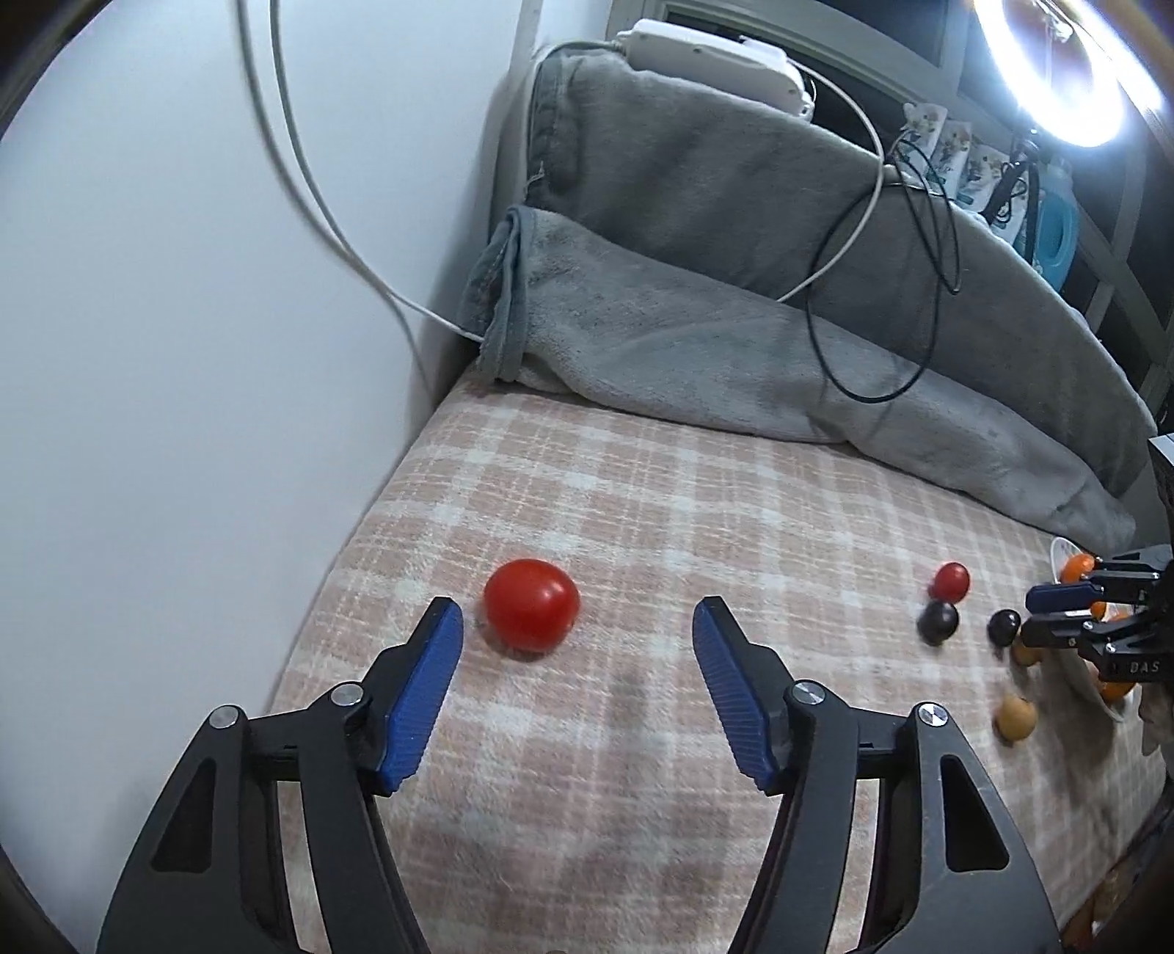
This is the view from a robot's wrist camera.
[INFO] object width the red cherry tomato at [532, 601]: 32 mm
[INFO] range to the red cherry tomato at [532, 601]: 143 mm
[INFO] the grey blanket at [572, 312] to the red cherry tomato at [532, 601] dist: 164 mm
